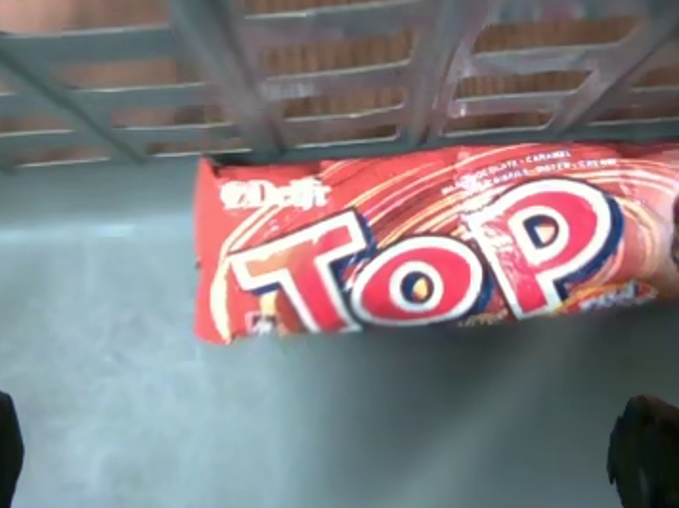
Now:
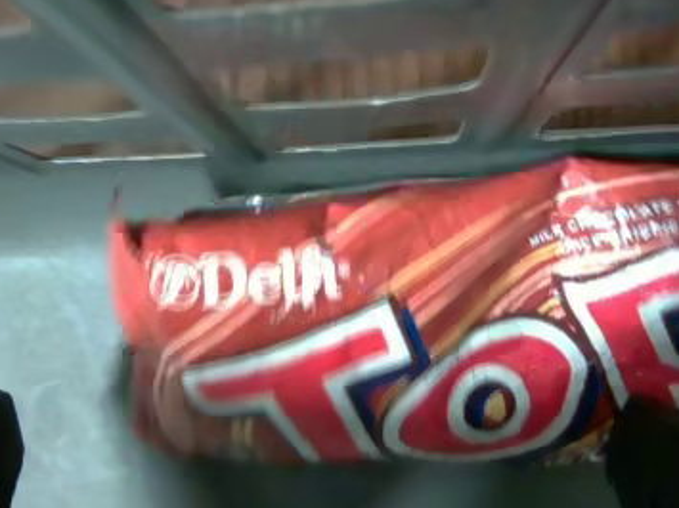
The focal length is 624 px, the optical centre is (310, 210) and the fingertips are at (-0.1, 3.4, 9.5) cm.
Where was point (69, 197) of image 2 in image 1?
[158, 181]
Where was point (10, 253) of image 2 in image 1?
[112, 222]
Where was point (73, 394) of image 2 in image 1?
[154, 314]
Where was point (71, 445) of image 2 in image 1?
[153, 349]
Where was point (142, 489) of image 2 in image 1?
[202, 374]
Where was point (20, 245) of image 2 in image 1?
[119, 216]
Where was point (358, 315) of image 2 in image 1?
[335, 217]
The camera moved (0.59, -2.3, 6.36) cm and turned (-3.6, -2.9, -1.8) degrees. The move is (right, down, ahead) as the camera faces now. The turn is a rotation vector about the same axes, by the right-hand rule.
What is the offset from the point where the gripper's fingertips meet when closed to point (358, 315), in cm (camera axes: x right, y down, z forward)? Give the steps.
Same point in image 1: (335, 217)
Lens distortion: small
Without the rotation = (335, 217) rotated by (3.6, 2.9, 1.8) degrees = (367, 179)
Disparity in y = 179 − 315 = -136 px
Pixels from centre = 179 − 210 = -31 px
Depth = (focal length × move down − pixels from centre × move ahead) / disparity = (624 × (-2.3) − (-31) × 6.36) / (-136) = (-1435.2 − (-197.16)) / (-136) = -1238.04 / (-136) = 9.1 cm
Right of the camera = (x − centre x) × depth / focal length = (358 − 310) × 9.1 / 624 = 0.7 cm
Down from the camera = (y − centre y) × depth / focal length = (315 − 210) × 9.1 / 624 = 1.5 cm
From the fingertips = (right, down, depth) − fingertips = (0.7, 1.5, 9.1) − (-0.1, 3.4, 9.5) = (0.8, -1.9, -0.4) cm
Would closing now pinch that exact spot? no
